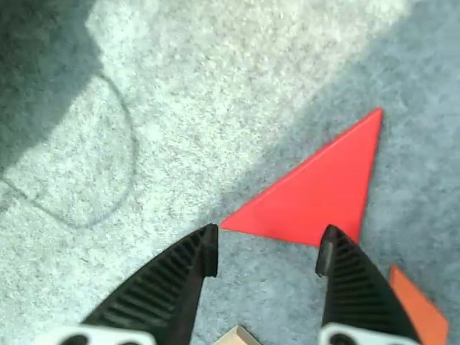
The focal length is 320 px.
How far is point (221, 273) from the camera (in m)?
0.189
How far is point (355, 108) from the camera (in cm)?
14.8
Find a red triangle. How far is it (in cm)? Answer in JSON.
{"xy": [316, 194], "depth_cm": 15.7}
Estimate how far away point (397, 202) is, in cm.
15.3
